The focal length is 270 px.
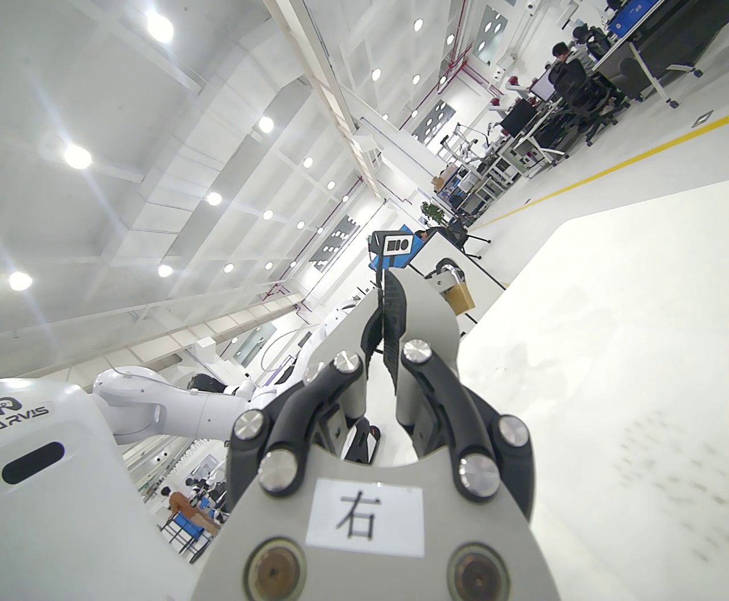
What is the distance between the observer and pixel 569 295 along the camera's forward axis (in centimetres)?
41.2

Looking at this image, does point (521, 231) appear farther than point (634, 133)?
Yes

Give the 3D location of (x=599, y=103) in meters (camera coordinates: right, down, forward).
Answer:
(3.193, -2.510, 3.603)

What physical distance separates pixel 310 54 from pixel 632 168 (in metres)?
3.539

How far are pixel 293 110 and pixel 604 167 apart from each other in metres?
4.079

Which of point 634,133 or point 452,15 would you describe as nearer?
point 634,133

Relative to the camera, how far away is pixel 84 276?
2.985 meters

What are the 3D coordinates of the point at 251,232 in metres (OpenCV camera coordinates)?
(-2.209, -0.943, 4.967)

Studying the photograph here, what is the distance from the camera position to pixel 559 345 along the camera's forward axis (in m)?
0.358

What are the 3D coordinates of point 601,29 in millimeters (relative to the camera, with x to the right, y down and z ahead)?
(2857, -3157, 3046)

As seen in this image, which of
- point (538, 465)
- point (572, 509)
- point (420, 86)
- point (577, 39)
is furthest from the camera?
point (420, 86)

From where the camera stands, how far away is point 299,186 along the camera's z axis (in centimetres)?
525.7

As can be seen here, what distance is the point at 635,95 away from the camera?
3.022 meters

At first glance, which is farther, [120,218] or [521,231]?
[521,231]

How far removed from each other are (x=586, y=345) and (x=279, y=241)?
6.206m

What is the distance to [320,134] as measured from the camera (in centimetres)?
482.7

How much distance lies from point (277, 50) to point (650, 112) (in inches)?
160.53

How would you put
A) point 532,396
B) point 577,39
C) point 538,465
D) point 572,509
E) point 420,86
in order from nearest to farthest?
point 572,509, point 538,465, point 532,396, point 577,39, point 420,86

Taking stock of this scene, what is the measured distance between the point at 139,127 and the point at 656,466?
381.3 cm

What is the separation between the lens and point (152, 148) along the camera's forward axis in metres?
2.734

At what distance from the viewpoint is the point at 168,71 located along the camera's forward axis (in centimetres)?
228.0

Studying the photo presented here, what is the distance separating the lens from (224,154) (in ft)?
11.014

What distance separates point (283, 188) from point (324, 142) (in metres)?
1.202
